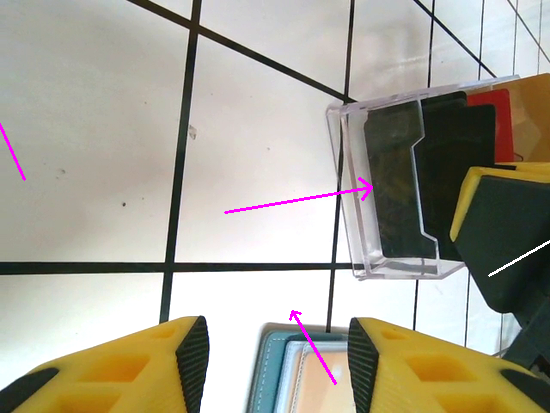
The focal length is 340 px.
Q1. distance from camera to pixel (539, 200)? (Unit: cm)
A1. Around 11.6 centimeters.

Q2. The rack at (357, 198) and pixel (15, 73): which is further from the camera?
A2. The rack at (357, 198).

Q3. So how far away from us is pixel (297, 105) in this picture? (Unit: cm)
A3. Around 17.9 centimeters.

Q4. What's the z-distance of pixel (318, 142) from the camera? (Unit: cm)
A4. Around 19.0 centimeters.

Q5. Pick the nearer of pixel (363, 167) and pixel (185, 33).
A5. Pixel (185, 33).

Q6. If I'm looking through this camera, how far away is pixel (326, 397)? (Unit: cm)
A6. Around 17.9 centimeters.

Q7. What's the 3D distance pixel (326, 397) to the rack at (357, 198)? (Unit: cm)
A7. Around 11.4 centimeters.

